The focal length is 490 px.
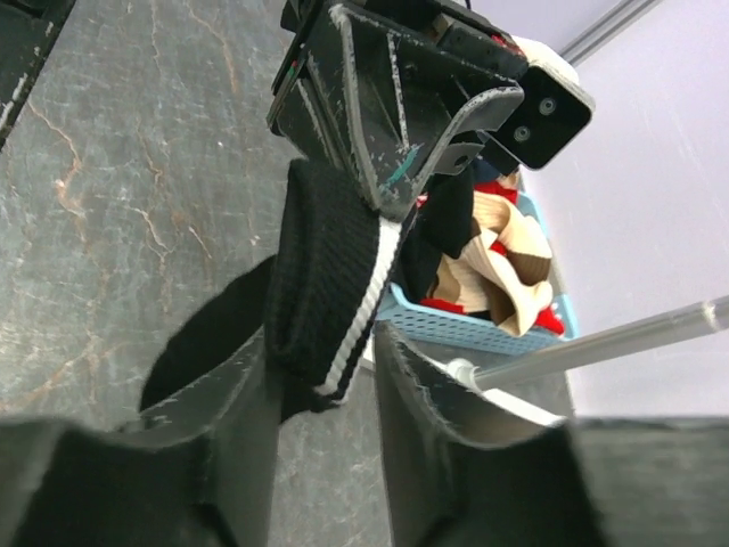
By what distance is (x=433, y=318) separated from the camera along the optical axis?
470 millimetres

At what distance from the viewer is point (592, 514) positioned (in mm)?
36

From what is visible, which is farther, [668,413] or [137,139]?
[668,413]

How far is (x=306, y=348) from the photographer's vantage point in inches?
4.77

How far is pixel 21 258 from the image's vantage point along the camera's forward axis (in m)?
0.33

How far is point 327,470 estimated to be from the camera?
0.41 m

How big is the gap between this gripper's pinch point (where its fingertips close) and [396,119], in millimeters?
78

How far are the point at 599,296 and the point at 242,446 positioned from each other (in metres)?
0.75

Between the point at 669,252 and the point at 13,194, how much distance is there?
0.75 m

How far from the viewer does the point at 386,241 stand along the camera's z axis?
146mm

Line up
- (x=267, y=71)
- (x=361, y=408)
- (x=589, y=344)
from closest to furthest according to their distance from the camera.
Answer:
(x=589, y=344) < (x=361, y=408) < (x=267, y=71)

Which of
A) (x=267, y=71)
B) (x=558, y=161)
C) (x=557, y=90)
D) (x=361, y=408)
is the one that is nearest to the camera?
(x=557, y=90)

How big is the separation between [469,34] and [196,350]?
0.963 ft

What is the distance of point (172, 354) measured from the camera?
0.36m

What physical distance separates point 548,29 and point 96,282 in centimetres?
85.7

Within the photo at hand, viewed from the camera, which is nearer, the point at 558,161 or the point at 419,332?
the point at 419,332

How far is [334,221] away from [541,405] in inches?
23.07

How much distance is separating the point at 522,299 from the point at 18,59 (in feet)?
1.60

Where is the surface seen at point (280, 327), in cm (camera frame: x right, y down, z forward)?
(-2.1, 1.3, 12.2)

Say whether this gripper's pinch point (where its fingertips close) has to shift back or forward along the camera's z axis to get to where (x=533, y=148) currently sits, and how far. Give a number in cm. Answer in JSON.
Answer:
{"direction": "forward", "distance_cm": 11.6}

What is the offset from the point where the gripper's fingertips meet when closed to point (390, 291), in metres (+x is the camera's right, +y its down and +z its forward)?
(0.033, -0.002, 0.282)

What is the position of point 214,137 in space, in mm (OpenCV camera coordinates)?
(-150, -136, 483)

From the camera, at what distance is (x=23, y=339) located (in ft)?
1.01

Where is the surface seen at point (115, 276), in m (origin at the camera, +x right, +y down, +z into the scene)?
(-0.190, 0.002, 0.363)

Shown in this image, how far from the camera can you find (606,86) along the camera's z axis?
0.85 meters

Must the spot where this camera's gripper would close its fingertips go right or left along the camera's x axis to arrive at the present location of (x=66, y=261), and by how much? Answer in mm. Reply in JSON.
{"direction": "left", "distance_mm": 206}

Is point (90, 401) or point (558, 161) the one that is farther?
point (558, 161)
